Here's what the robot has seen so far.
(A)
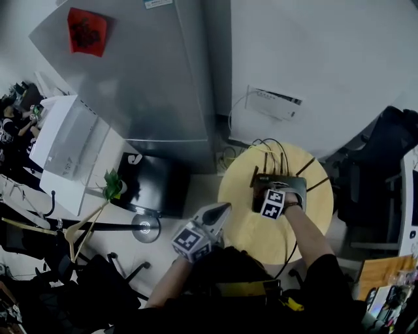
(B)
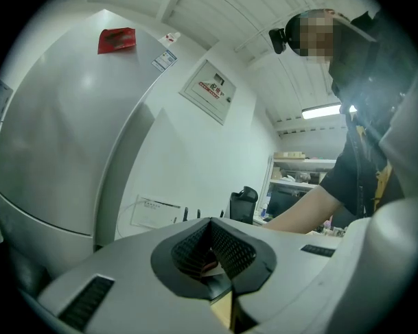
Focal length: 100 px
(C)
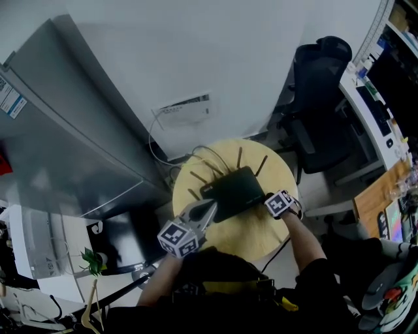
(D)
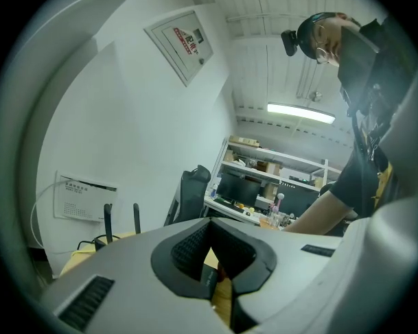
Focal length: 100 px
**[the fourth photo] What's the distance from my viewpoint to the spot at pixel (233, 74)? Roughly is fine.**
Approximately 147 centimetres

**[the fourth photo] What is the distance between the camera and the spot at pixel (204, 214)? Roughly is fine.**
Approximately 175 centimetres

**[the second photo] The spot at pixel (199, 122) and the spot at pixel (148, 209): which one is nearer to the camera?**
The spot at pixel (148, 209)

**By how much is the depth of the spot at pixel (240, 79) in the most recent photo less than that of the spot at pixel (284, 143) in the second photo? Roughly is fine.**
83 centimetres

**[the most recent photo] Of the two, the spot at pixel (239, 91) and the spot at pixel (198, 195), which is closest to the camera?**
The spot at pixel (198, 195)

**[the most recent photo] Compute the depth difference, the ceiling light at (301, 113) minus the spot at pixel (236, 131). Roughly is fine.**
Approximately -150 centimetres

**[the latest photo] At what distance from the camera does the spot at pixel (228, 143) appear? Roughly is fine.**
Approximately 202 centimetres

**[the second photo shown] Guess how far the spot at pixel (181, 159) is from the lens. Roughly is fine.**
Approximately 73 centimetres

